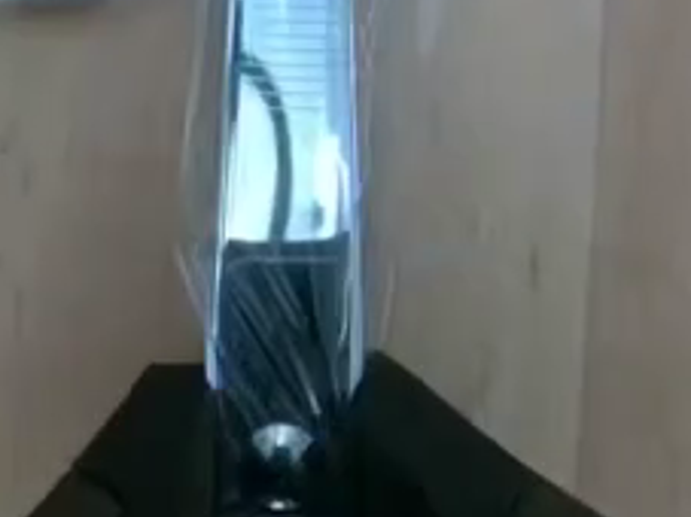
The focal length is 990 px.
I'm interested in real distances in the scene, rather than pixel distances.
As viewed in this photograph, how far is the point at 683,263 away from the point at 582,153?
0.58 inches

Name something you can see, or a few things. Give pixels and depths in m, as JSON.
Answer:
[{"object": "wrapped silver clipper", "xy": [278, 117], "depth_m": 0.088}]

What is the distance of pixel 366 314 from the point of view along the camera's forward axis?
0.310ft

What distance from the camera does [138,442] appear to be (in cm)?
8.2

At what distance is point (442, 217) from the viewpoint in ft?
0.305

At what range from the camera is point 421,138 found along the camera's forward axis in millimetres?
91

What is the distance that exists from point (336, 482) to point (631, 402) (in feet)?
0.102

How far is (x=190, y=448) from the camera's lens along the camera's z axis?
79mm

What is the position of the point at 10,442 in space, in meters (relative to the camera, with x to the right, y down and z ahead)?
(-0.031, 0.017, 0.088)

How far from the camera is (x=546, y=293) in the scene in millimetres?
97

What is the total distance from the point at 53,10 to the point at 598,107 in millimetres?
51

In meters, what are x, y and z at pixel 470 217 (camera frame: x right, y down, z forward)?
(0.011, -0.004, 0.095)

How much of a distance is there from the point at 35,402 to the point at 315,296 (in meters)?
0.027

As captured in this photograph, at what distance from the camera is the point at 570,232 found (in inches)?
3.81

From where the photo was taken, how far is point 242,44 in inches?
3.45
